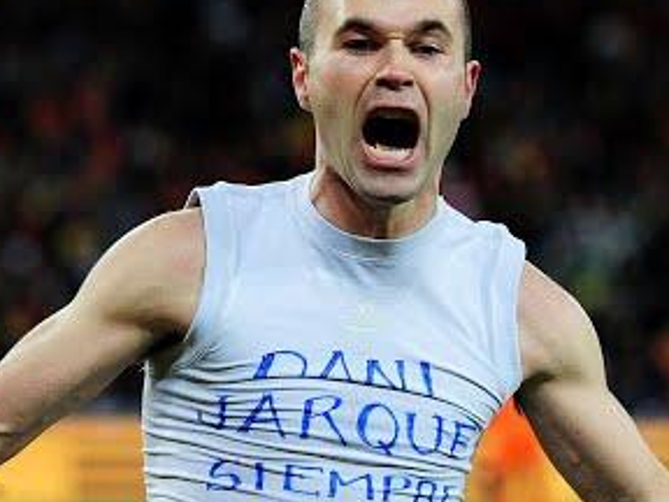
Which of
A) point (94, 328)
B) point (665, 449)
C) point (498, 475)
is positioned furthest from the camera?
point (665, 449)

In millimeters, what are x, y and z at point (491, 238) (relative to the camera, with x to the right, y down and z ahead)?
(281, -23, 4964)

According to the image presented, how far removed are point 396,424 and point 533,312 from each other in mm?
387

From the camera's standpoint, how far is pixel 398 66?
4661mm

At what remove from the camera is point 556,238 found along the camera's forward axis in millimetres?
30454

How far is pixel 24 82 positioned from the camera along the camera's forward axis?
31726 mm

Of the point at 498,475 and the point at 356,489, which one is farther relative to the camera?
the point at 498,475

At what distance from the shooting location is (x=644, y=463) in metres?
5.04

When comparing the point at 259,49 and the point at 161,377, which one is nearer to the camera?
the point at 161,377

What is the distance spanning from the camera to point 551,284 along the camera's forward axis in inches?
195

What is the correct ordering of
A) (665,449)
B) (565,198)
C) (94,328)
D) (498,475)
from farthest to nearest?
1. (565,198)
2. (665,449)
3. (498,475)
4. (94,328)

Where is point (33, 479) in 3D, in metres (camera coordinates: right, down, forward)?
(-2.85, 2.16, 26.18)

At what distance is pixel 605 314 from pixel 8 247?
6240mm

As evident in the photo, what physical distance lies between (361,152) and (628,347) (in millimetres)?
23760

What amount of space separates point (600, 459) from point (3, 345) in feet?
72.2

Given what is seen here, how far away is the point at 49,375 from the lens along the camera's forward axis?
4610 mm

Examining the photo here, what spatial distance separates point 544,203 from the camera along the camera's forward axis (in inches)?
1230

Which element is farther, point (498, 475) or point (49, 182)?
point (49, 182)

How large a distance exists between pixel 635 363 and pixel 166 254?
23.7 metres

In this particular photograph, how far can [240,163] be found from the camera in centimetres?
3088

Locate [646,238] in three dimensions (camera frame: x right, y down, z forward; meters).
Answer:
(3.45, -0.14, 30.59)

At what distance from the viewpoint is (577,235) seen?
30752 mm

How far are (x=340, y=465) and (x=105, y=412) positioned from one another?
22143 mm
